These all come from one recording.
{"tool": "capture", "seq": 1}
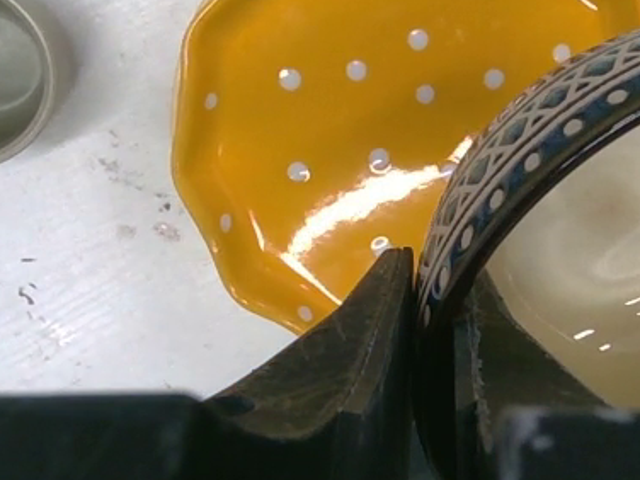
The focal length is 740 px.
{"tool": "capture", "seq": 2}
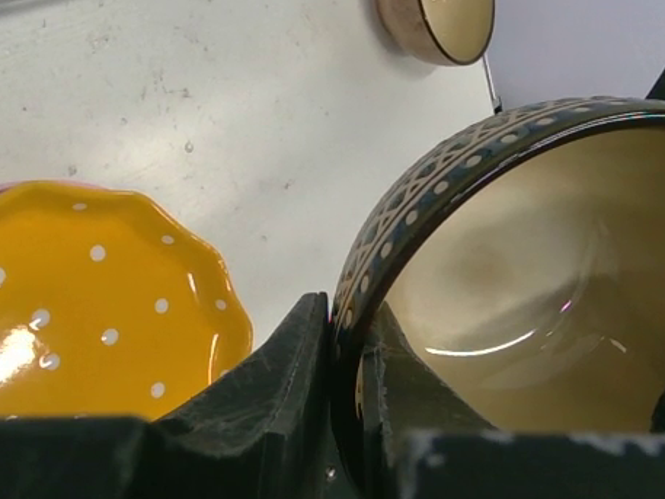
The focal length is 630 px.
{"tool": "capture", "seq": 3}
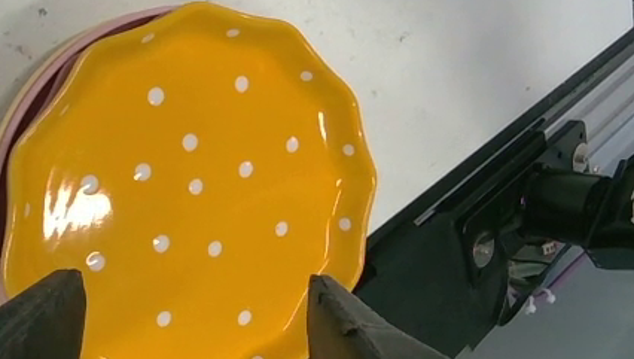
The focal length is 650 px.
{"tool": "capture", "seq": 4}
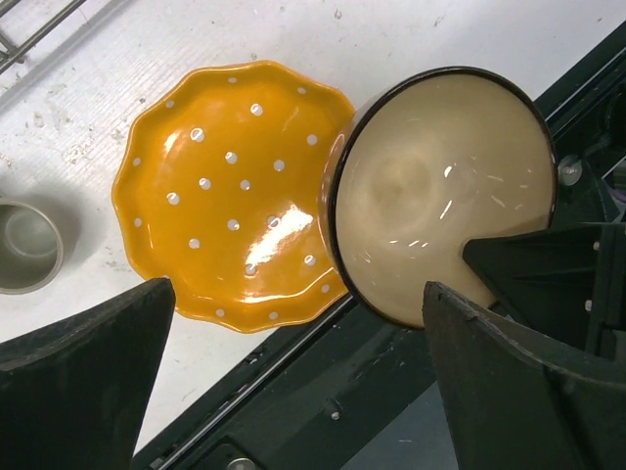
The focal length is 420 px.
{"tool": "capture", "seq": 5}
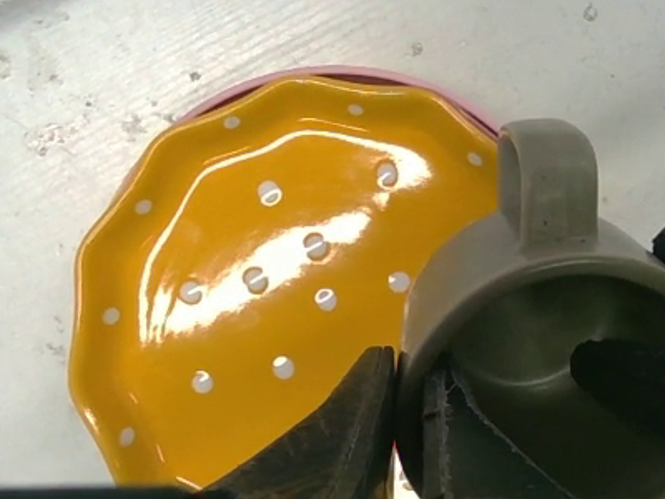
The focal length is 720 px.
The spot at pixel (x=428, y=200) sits 0.275 m from the camera.
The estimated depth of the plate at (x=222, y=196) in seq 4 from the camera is 0.312 m.
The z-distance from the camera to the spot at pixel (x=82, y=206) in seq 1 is 0.335 m.
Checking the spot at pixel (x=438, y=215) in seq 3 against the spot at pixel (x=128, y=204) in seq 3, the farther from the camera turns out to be the spot at pixel (x=438, y=215) in seq 3.
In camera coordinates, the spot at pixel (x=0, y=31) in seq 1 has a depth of 0.303 m.
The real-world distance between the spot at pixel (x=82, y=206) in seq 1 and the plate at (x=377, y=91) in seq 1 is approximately 0.137 m.
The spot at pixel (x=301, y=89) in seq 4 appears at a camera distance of 0.293 m.
